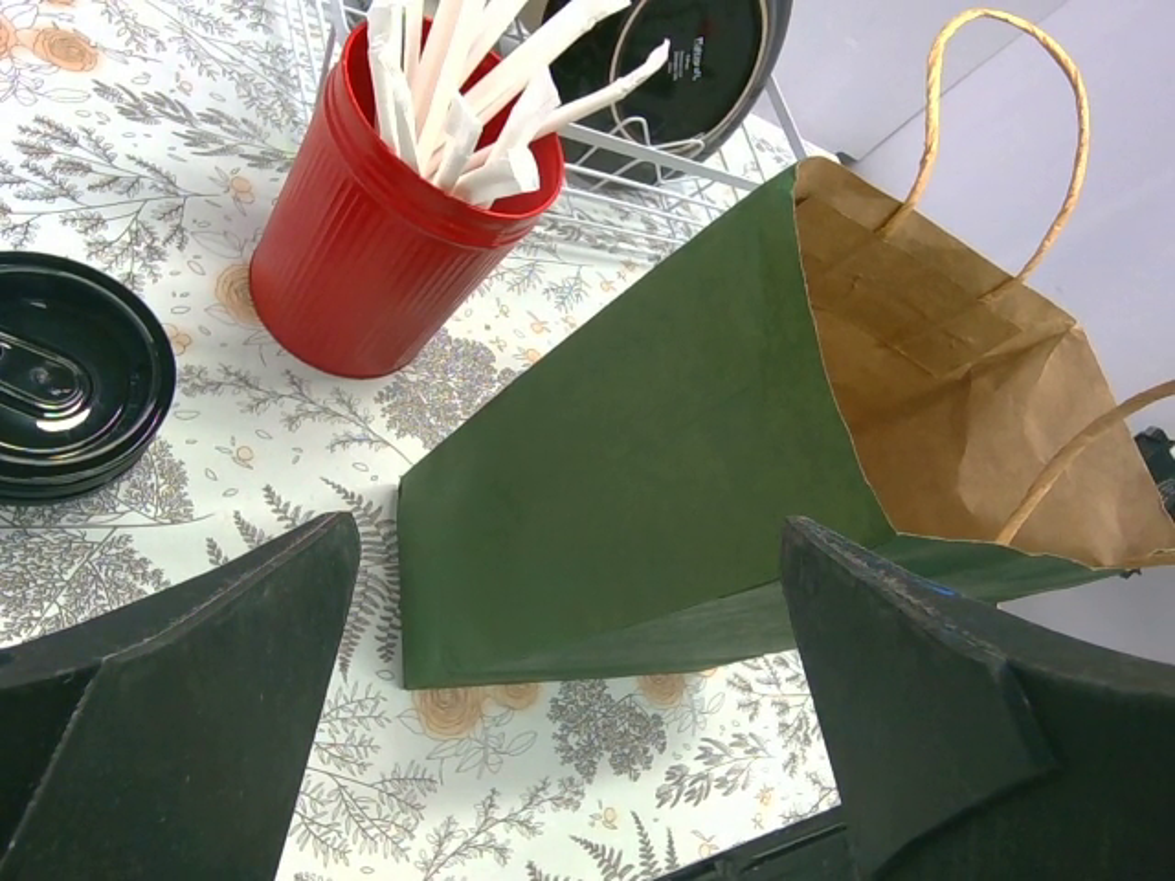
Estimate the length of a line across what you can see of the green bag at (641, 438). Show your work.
Physical size: about 33.3 cm
Edges: (401, 492), (1086, 340)
Apparent size = sqrt((1086 - 401)^2 + (492 - 340)^2) = 702 px
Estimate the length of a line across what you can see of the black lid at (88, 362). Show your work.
Physical size: about 8.8 cm
Edges: (88, 268), (88, 490)
Apparent size = 490 - 268 = 222 px
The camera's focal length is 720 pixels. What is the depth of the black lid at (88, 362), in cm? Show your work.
Distance = focal length * physical size / apparent size = 720 * 8.8 / 222 = 28.5 cm
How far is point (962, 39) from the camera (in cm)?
82.7
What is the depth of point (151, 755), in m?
0.079
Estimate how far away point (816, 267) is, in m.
0.267
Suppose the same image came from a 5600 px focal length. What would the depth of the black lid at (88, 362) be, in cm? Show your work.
Distance = focal length * physical size / apparent size = 5600 * 8.8 / 222 = 222.0 cm
